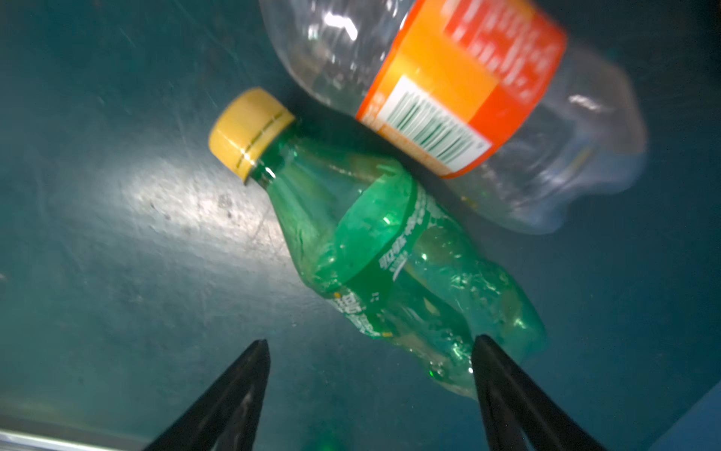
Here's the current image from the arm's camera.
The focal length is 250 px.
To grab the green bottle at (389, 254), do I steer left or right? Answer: Right
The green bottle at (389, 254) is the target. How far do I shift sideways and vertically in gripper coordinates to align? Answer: 0.011 meters right and 0.037 meters up
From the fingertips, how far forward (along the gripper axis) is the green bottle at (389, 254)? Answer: 0.008 meters
